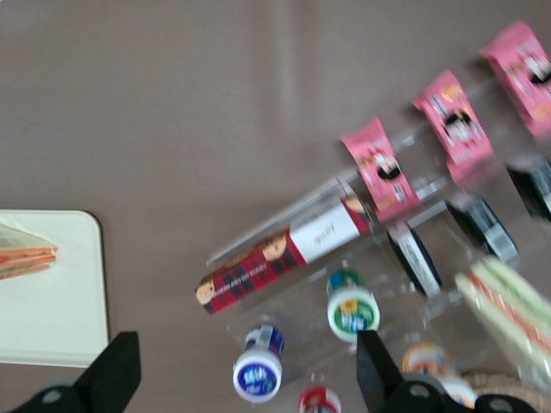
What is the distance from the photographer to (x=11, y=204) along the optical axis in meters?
0.61

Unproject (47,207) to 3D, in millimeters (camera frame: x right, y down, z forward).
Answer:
(-370, 2, 607)

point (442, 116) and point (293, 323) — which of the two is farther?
point (293, 323)

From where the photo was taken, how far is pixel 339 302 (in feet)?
1.32

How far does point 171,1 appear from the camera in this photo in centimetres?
54.1

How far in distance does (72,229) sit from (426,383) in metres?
0.63

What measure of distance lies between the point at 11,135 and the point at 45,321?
0.31 meters

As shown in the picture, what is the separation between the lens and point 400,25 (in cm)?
51.3

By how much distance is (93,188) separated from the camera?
23.36 inches

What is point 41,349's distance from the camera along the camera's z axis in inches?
25.30

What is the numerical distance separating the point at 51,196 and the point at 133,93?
217 mm

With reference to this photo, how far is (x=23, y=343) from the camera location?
0.65 metres

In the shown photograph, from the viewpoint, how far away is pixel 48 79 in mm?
577

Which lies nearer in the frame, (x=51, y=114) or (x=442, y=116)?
(x=442, y=116)

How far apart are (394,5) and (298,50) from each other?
14.2 cm

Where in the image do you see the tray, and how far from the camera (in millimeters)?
[50,313], 631 millimeters

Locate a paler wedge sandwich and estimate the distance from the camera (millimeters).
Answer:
(527, 313), 353 millimeters

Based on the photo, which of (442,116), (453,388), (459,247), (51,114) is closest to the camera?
(453,388)

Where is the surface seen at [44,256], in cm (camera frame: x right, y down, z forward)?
(-37.2, 8.1, 60.2)
